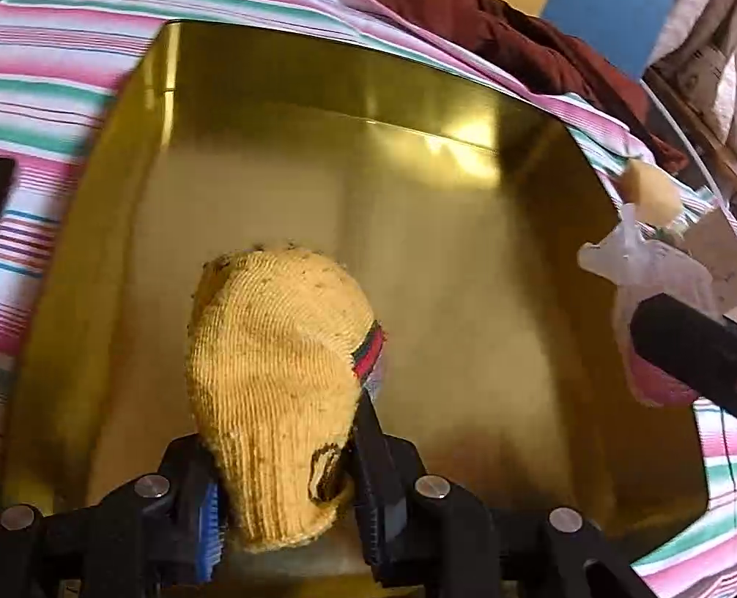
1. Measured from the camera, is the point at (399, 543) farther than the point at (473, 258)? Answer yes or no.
No
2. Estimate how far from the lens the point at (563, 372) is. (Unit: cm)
23.2 cm
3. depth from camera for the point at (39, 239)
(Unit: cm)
15.9 cm
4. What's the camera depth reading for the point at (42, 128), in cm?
18.7 cm
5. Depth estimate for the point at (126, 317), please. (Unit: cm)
15.7 cm
